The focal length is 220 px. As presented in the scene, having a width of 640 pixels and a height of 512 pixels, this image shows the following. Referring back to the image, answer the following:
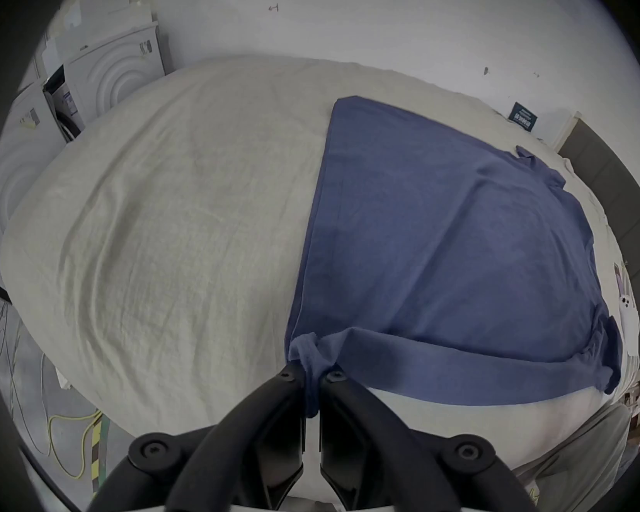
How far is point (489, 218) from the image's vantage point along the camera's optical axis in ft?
0.750

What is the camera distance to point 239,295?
153 millimetres

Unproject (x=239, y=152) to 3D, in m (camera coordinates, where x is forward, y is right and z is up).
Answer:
(0.238, -0.098, 0.127)

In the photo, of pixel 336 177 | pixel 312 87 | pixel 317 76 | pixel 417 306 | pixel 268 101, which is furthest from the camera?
pixel 317 76

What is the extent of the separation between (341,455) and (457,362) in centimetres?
11.4

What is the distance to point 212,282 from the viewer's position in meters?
0.155

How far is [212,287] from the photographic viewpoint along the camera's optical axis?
153 millimetres

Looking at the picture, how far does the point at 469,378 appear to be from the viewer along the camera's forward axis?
0.125 meters

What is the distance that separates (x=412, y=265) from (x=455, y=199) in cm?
13.0

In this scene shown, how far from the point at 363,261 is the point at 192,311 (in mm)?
140

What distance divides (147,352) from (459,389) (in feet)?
0.783

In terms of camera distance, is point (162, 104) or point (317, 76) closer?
point (162, 104)

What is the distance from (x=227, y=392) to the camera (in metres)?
0.118

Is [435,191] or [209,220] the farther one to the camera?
[435,191]

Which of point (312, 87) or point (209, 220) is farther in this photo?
point (312, 87)

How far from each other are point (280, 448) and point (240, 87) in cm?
56.7

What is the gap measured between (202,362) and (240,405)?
0.278 ft

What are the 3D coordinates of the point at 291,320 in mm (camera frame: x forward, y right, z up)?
(147, -20, -45)

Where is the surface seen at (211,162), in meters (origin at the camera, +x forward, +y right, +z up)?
(0.227, -0.128, 0.114)

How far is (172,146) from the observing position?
0.246 meters

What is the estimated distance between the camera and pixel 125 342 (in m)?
0.120

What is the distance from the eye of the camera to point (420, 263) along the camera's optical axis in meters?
0.180

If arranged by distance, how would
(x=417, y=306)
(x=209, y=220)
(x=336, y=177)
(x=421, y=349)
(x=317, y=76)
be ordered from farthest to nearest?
(x=317, y=76)
(x=336, y=177)
(x=209, y=220)
(x=417, y=306)
(x=421, y=349)
